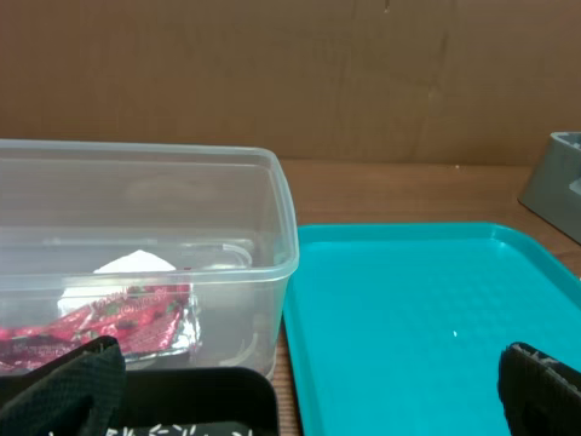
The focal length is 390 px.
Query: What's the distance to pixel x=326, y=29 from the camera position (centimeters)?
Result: The camera sees pixel x=326, y=29 at a depth of 53.1 centimeters.
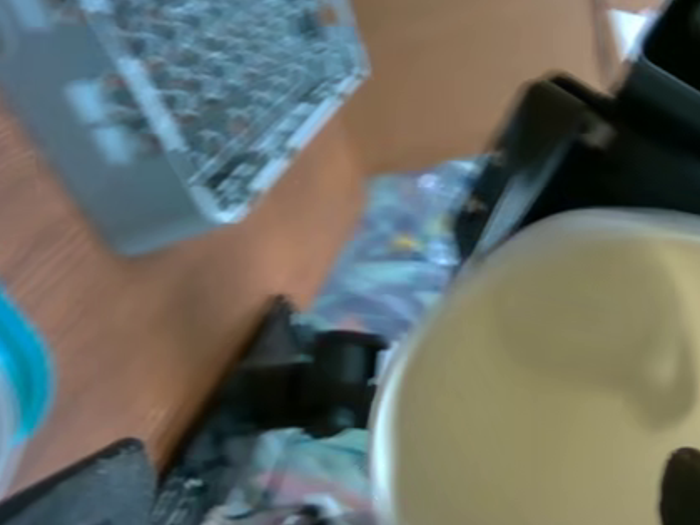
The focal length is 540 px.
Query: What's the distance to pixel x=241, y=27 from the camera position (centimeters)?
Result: The camera sees pixel x=241, y=27 at a depth of 65.1 centimeters.
